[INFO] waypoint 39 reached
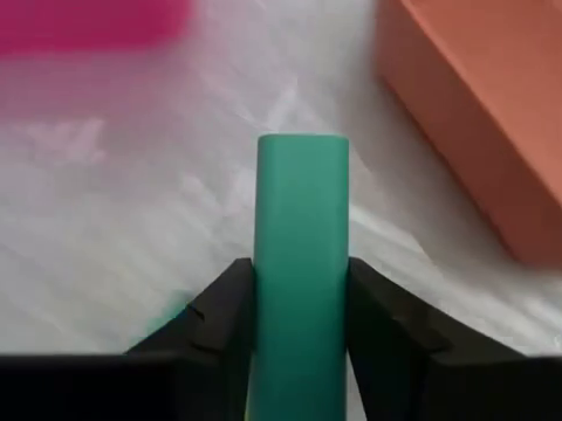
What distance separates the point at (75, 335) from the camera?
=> The point at (75, 335) sits about 6.6 inches away.
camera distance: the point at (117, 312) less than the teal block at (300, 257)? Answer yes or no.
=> no
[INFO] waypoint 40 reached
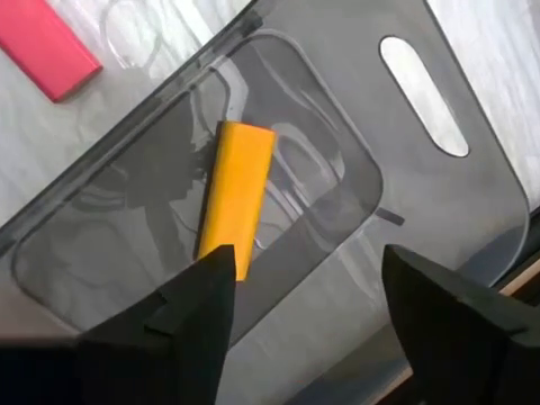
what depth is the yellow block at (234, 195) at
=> Maybe 6.9 inches.
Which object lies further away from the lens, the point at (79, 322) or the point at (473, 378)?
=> The point at (79, 322), I'd say.
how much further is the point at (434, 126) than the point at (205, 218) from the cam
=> That's about 1.6 inches.
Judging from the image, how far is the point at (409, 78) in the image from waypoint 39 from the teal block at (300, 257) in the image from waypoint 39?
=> Just about 3.8 inches.
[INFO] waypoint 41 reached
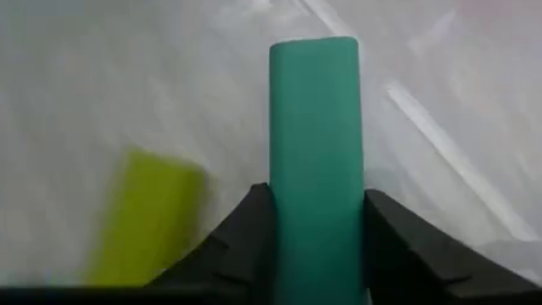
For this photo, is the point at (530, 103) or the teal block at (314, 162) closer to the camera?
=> It looks like the teal block at (314, 162) is nearer.
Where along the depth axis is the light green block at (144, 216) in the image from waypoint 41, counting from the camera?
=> The depth is 4.4 inches.
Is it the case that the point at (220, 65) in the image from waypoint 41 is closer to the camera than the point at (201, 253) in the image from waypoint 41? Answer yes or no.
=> no
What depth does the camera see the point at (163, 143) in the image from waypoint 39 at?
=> Close to 7.0 inches.
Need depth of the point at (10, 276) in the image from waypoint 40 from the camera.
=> Depth: 6.7 inches.
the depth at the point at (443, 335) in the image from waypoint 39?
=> It's about 2.5 inches away.
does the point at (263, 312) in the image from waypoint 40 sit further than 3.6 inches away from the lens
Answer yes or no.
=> yes
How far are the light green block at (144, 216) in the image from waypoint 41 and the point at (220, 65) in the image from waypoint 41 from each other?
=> 2.2 inches or so.
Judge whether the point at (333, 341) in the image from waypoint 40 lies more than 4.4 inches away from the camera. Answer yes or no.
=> yes
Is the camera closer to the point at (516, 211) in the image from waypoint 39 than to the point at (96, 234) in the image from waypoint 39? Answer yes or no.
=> yes
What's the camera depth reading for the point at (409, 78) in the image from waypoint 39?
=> Approximately 5.9 inches.
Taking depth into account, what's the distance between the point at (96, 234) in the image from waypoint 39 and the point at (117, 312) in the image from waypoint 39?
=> 1.5 inches
